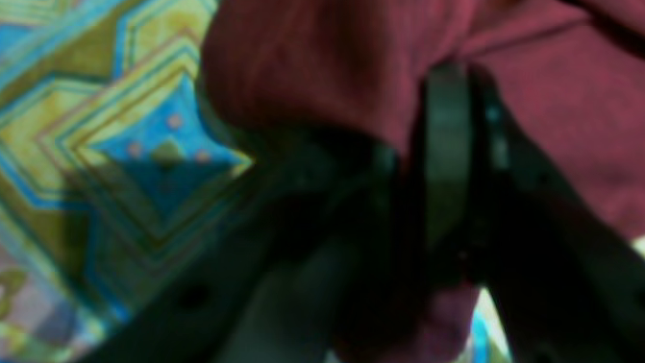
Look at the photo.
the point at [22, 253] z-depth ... 0.17 meters
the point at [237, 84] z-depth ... 0.13 meters
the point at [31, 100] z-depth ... 0.16 meters
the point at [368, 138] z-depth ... 0.10 meters
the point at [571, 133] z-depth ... 0.14 meters
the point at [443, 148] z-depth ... 0.10 meters
